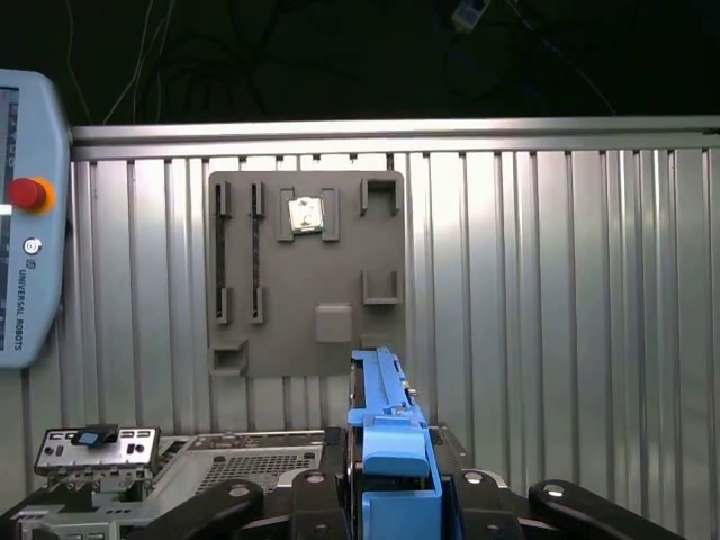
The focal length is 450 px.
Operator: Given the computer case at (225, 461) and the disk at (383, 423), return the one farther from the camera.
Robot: The computer case
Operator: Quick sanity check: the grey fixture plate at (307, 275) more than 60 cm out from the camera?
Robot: No
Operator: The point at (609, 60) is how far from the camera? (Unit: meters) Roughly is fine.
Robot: Roughly 1.35 m
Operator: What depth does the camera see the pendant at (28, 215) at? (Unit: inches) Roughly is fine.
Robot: Roughly 17 in
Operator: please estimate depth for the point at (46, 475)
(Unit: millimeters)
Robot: Roughly 349 mm
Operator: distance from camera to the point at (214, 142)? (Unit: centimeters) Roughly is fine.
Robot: Roughly 48 cm
